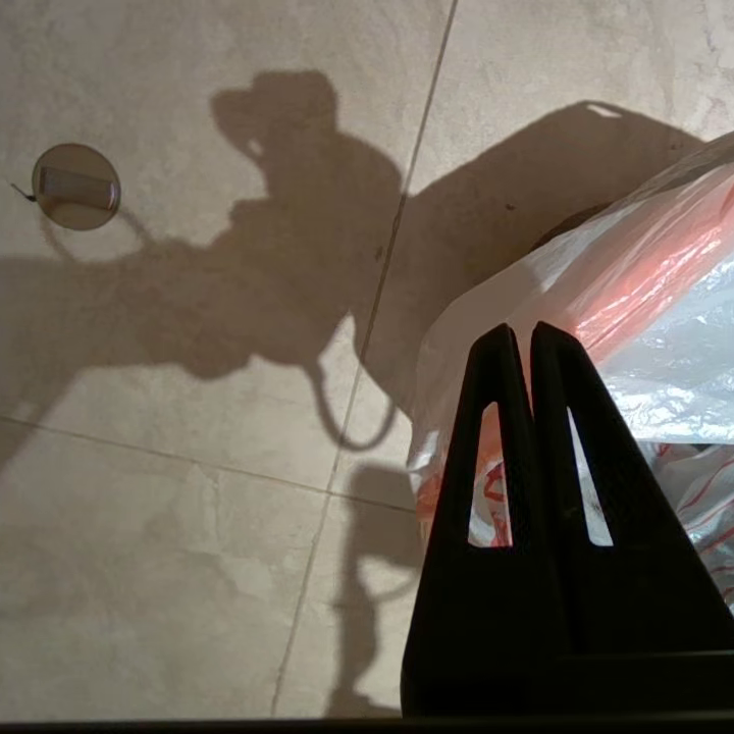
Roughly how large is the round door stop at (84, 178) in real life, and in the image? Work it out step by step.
Actual size ≈ 6.0 cm
Endpoints: (47, 216), (105, 157)
Size in the image = sqrt((105 - 47)^2 + (216 - 157)^2) = 83 px
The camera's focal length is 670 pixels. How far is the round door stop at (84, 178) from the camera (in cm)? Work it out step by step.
Distance = focal length * actual size / size in the image = 670 * 6.0 / 83 = 48.4 cm
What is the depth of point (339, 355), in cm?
51.3
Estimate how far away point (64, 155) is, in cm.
46.9
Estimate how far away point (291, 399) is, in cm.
51.8
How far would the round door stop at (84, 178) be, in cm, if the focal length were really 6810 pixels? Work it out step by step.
Distance = focal length * actual size / size in the image = 6810 * 6.0 / 83 = 492.3 cm
